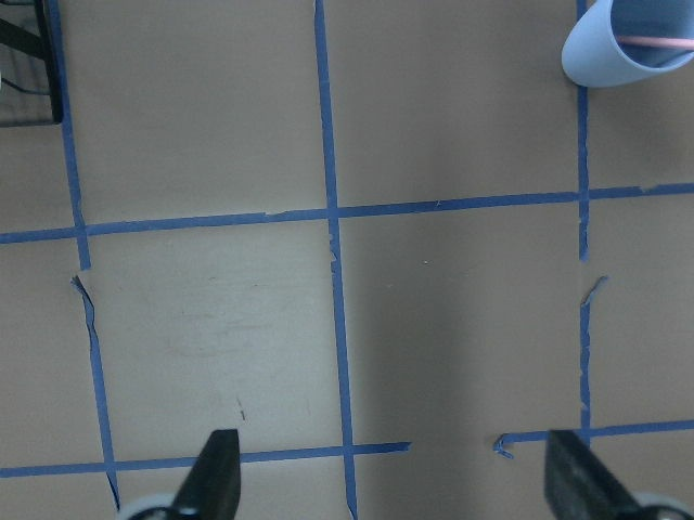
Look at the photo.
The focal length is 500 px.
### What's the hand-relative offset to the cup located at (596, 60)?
Travel 18.2 cm right, 19.0 cm up and 26.3 cm forward.

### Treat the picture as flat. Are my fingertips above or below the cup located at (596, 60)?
The fingertips appear below the cup located at (596, 60) in the picture.

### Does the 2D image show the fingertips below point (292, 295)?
Yes.

